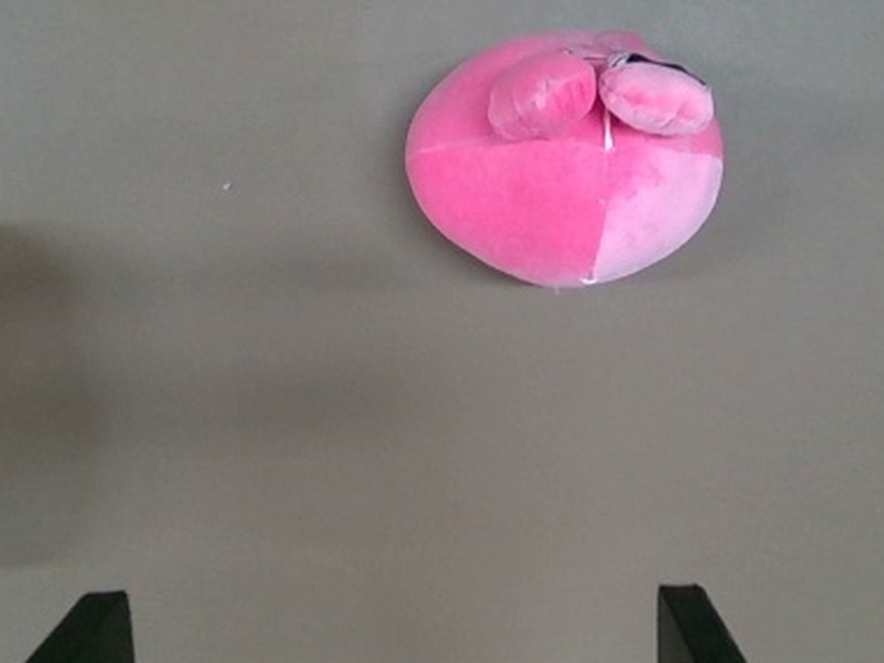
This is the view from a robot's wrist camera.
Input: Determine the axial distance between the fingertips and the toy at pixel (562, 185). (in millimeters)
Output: It's 308 millimeters.
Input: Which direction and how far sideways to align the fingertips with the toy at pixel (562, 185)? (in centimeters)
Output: That's 7.0 centimeters right.
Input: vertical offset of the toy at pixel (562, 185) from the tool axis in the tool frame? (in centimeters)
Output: Go 7.4 centimeters up.
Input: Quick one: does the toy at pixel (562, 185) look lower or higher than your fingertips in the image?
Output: The toy at pixel (562, 185) is higher in the image.
